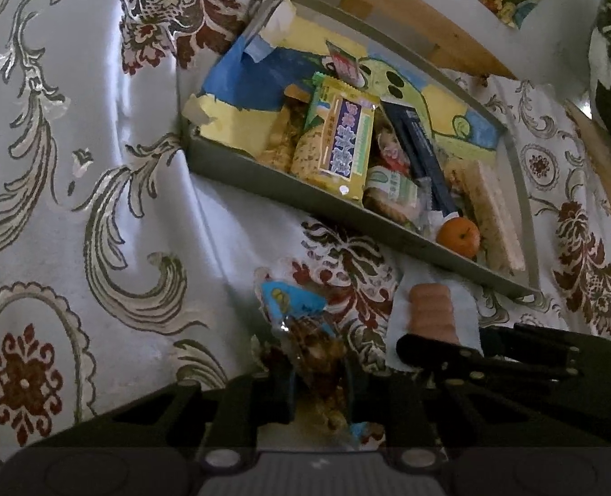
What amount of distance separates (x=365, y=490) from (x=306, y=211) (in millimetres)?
185

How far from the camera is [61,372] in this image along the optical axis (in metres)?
0.094

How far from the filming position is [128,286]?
0.135 m

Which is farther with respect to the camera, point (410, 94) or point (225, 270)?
point (410, 94)

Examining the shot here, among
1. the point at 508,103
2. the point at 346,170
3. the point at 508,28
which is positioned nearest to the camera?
the point at 346,170

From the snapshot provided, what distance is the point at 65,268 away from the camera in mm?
119

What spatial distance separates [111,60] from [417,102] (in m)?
0.314

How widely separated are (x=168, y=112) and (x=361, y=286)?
16.7 centimetres

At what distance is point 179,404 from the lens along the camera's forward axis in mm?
77

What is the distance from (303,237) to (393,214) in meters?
0.068

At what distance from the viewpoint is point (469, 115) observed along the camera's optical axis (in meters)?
0.377

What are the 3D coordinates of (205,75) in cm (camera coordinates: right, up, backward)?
(-7.2, 12.4, -20.8)

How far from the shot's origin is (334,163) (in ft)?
0.694

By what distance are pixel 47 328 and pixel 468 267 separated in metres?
0.281

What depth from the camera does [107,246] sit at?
0.137 metres

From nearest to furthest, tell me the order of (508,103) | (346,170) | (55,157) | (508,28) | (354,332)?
(55,157) → (354,332) → (346,170) → (508,103) → (508,28)

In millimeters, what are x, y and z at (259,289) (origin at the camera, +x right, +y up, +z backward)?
(-23, -20, -163)

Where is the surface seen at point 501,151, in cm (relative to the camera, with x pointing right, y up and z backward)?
(26.2, 13.8, -38.1)

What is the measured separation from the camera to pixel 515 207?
33.7 centimetres

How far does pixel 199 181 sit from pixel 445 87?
0.337 metres

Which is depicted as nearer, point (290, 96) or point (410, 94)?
point (290, 96)

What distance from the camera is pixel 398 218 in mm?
229

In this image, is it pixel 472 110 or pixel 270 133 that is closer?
pixel 270 133
